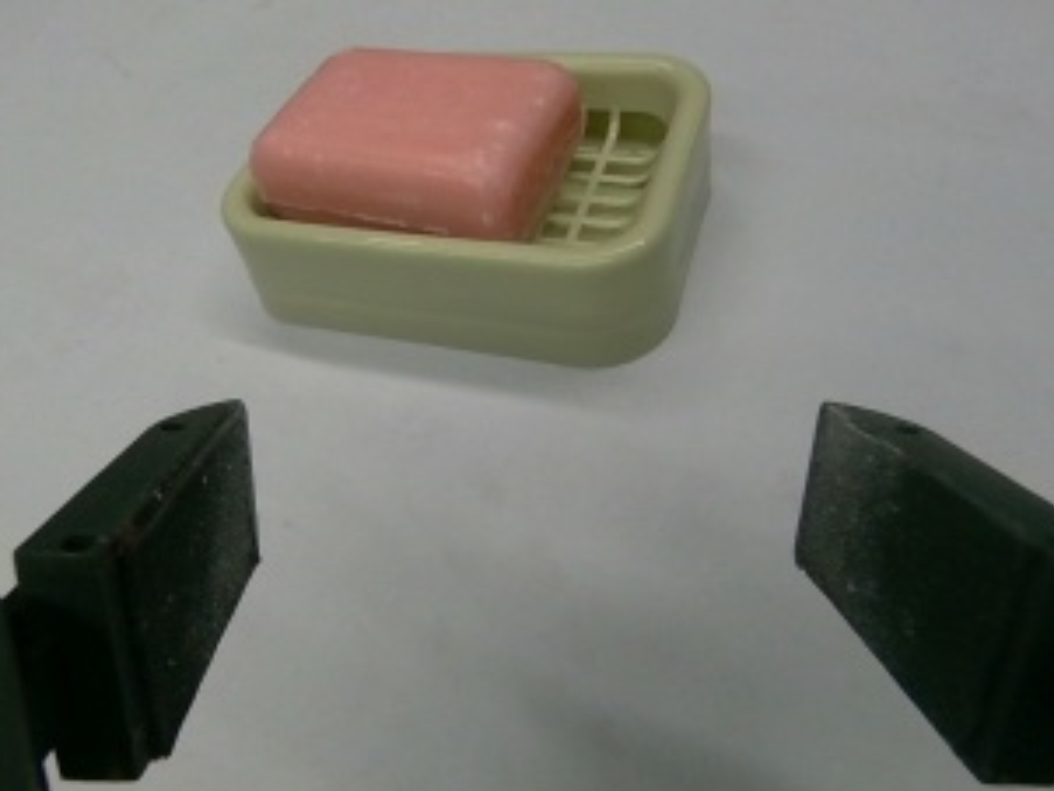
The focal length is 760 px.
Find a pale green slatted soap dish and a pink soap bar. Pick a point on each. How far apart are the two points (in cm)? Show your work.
Pale green slatted soap dish: at (565, 299), depth ≈ 17.5 cm
Pink soap bar: at (421, 141), depth ≈ 18.2 cm
Difference across the image ≈ 5.1 cm
Depth difference = 18.2 - 17.5 = 0.7 cm
Straight-line distance = √(difference across the image² + depth difference²) = √(5.1² + 0.7²) = 5.1 cm
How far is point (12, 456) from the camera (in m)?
0.21
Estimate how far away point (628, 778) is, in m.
0.14
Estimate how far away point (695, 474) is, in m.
0.17
